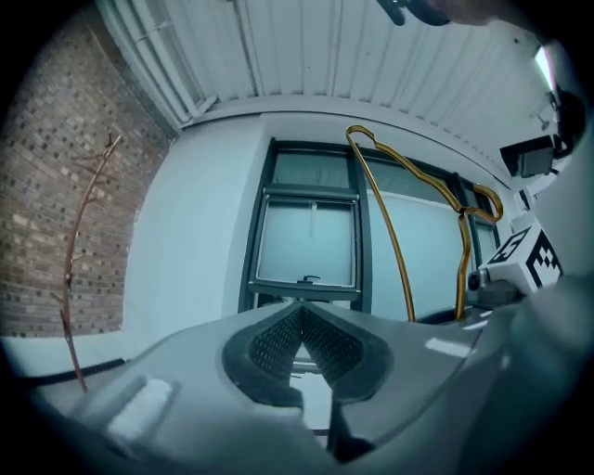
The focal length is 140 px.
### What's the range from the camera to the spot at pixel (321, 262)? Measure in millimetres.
It's roughly 1092 mm from the lens.

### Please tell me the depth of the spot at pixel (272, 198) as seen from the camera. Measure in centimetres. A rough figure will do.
About 121 cm from the camera.

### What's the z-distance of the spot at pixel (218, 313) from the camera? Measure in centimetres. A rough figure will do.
Close to 68 cm.

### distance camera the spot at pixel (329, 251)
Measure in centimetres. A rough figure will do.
Around 111 cm.

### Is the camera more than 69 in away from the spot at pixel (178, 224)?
no

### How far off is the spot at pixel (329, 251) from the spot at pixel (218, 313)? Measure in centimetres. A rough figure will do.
Somewhere around 89 cm.

